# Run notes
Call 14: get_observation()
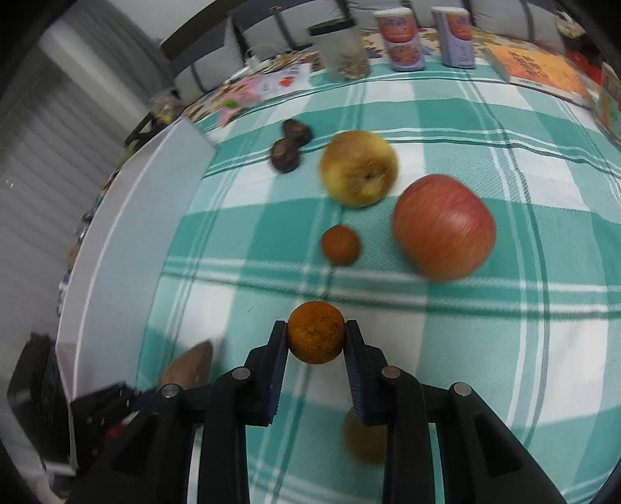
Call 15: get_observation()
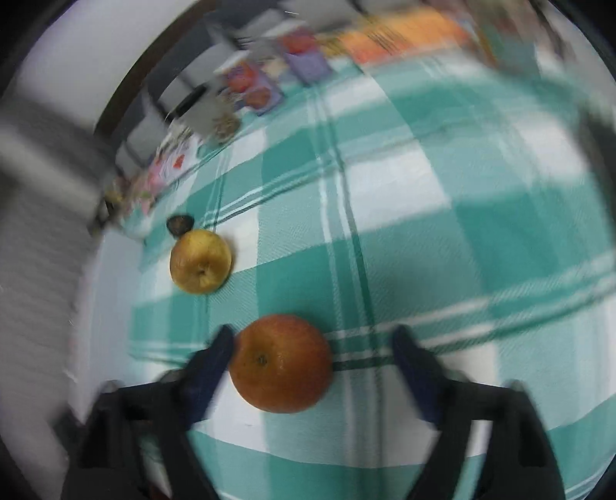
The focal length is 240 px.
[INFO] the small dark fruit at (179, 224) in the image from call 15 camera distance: 297 millimeters
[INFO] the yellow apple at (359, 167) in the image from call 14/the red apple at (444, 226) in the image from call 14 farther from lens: The yellow apple
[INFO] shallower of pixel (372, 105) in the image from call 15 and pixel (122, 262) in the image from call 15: Pixel (372, 105) in the image from call 15
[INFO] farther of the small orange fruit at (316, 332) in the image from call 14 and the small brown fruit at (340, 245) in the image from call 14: The small brown fruit
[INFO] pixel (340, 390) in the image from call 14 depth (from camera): 152 millimeters
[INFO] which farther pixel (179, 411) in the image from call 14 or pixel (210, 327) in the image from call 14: Pixel (210, 327) in the image from call 14
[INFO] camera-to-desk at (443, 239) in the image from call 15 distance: 153 millimeters
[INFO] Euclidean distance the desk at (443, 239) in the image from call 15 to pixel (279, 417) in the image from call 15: 190 millimeters
